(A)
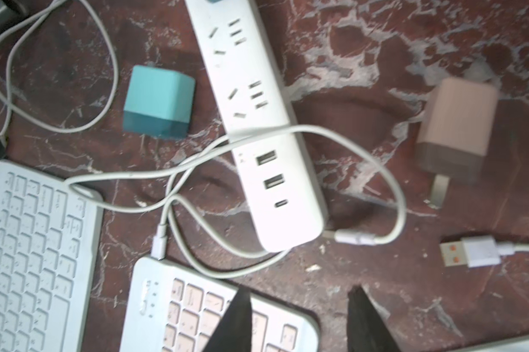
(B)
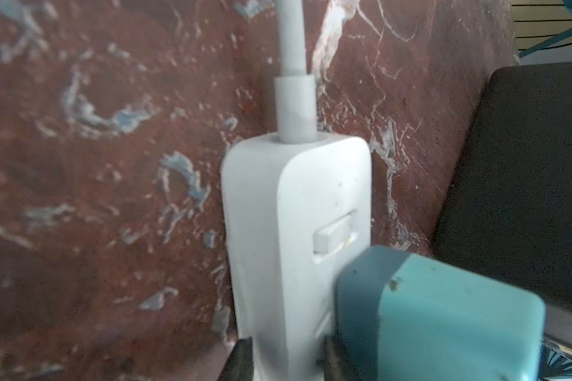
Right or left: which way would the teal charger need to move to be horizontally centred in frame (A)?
right
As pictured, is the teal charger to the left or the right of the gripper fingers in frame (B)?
right
